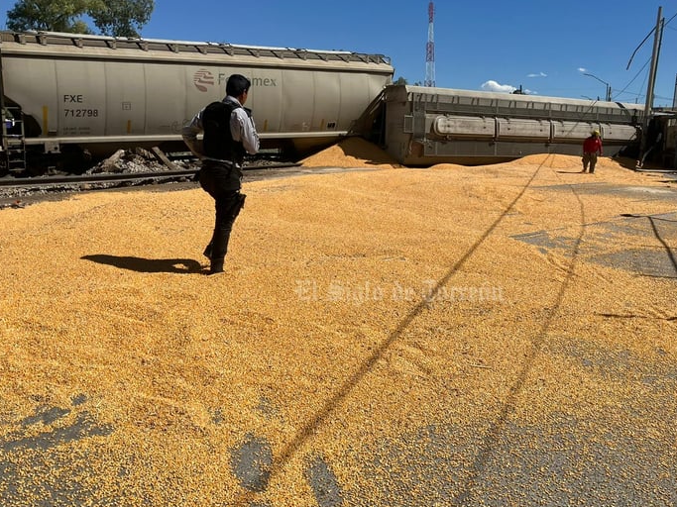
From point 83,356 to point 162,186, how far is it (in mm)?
9607

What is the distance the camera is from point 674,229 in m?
9.01

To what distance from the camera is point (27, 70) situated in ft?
43.5

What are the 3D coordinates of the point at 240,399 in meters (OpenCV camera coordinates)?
(-0.56, 0.83, 3.23)

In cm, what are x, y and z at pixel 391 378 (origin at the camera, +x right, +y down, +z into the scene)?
(33, 79, 353)

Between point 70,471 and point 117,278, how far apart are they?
2.47 m

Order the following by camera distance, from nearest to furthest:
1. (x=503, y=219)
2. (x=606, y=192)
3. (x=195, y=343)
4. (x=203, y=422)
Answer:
(x=203, y=422)
(x=195, y=343)
(x=503, y=219)
(x=606, y=192)

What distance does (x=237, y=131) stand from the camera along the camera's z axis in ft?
16.5

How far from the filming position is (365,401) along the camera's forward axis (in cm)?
326

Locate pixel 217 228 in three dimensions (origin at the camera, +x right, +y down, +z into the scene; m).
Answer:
(-1.11, -0.23, 5.18)

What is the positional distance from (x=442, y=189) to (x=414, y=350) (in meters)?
7.89

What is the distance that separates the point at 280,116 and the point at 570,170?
10259mm

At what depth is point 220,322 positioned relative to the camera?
13.7ft

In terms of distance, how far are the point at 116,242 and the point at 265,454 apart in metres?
3.95

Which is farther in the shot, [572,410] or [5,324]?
[5,324]

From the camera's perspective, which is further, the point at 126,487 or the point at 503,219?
the point at 503,219

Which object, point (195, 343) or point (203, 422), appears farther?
point (195, 343)

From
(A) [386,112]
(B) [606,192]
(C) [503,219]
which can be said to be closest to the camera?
(C) [503,219]

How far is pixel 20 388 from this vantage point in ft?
10.5

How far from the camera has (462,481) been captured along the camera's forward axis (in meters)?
2.62

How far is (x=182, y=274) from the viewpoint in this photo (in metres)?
5.13

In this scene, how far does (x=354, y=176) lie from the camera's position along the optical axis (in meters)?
12.9

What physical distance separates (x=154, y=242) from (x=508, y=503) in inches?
188
